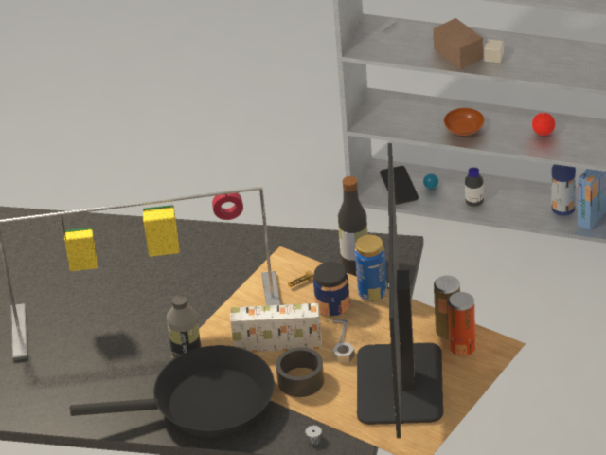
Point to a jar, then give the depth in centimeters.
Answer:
[370,267], 480.8 centimeters

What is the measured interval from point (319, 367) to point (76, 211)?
1.880ft

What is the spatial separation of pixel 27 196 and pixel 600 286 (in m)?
1.633

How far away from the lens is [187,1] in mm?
7286

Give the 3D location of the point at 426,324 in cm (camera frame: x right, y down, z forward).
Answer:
(25.2, 19.8, 481.2)

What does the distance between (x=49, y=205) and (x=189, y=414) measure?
80.03 inches

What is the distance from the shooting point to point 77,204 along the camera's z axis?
6.578 meters

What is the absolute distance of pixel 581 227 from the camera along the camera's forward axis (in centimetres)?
633.6

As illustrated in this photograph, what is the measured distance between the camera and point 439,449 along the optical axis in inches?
227.11

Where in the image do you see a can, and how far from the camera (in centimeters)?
(461, 323), 467.0 centimeters

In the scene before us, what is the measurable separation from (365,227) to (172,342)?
474 mm

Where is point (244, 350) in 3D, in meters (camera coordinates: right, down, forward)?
(-0.117, 0.246, 4.726)

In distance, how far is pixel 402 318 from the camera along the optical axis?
453.0 centimetres

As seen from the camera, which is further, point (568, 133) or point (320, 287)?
point (568, 133)

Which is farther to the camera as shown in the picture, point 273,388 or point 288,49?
point 288,49

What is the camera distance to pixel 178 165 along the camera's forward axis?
6.678 meters

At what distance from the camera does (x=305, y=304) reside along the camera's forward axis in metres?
4.750

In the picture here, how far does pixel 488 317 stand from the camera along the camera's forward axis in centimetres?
611.6
